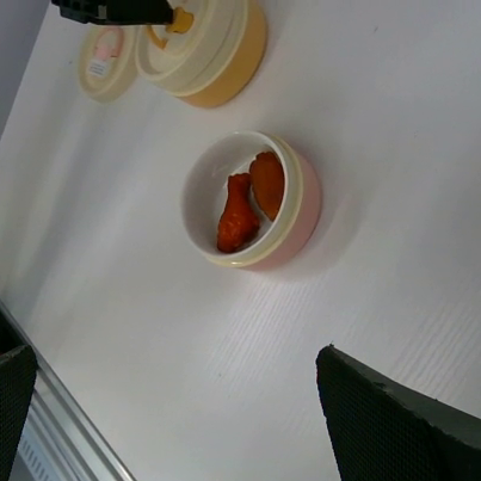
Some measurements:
As far as I can tell, the food at column 239, row 221 is 15.5 inches from the camera.
The left-right offset of the food at column 239, row 221 with respect to the end effector is 2.0 inches right.
